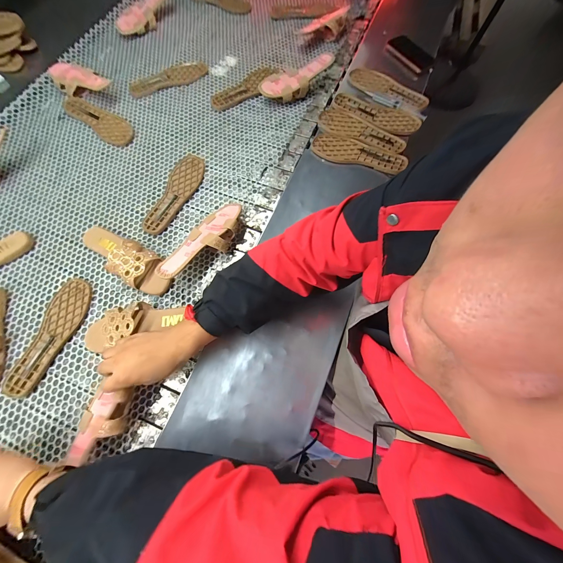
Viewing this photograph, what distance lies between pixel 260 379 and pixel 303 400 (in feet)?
0.302

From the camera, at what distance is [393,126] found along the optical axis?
0.643m

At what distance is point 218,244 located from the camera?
0.532 metres

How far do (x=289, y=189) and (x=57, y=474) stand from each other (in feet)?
2.101

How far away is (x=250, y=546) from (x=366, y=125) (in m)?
0.815

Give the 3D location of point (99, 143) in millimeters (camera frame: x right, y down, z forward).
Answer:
(-515, -390, 686)

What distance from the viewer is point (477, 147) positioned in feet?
0.715

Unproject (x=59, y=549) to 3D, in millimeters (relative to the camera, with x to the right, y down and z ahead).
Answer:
(-238, 288, 259)

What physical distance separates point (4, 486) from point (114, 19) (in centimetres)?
128.3

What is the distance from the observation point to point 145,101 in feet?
2.403

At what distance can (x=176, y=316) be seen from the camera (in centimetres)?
50.5

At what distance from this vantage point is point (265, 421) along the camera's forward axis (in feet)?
1.451

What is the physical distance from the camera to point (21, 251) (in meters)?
0.572

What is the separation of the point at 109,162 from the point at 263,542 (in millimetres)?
850

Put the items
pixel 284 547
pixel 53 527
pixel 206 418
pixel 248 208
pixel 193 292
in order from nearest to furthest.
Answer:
pixel 284 547 → pixel 53 527 → pixel 206 418 → pixel 193 292 → pixel 248 208

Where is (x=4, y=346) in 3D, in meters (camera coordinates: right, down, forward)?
(-0.567, 0.134, 0.495)

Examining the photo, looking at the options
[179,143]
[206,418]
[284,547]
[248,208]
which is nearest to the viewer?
[284,547]

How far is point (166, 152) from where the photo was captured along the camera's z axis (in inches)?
26.40

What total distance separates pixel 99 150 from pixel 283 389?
80.3cm

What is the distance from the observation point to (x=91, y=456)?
44.3cm

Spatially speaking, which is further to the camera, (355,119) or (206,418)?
(355,119)

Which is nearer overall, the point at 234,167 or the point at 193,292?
the point at 193,292

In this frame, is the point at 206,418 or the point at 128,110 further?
the point at 128,110
